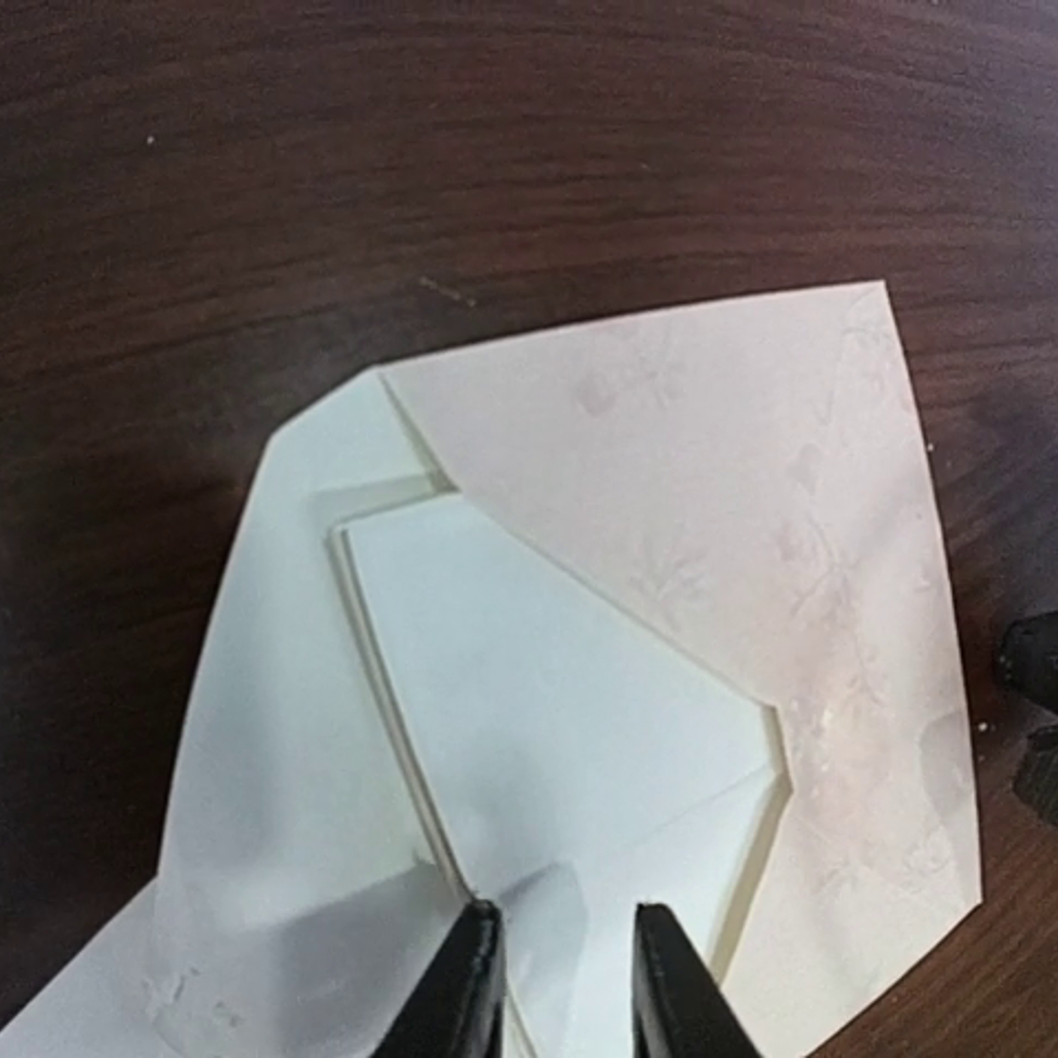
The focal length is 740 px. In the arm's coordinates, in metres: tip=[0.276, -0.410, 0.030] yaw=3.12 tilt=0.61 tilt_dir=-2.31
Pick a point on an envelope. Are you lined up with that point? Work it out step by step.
Envelope: pixel (578, 638)
Spot straight below the gripper: (516, 881)
Offset right in the image ≈ 0.010 m
Offset up in the image ≈ 0.039 m
Image right, in the arm's axes = (cos(yaw), sin(yaw)) = (cos(3.12), sin(3.12)) = (-1.000, 0.022)
Image up, in the arm's axes = (-sin(yaw), cos(yaw)) = (-0.022, -1.000)
Move = offset right * image right + offset up * image up = 0.010 * (-1.000, 0.022) + 0.039 * (-0.022, -1.000) = (-0.011, -0.039) m
New position = tip + move = (0.276, -0.410) + (-0.011, -0.039) = (0.265, -0.449) m
Length of the move = sqrt((-0.011)^2 + (-0.039)^2) = 0.041 m
Lined up (within 0.02 m)? 0.041 >= 0.02, so no
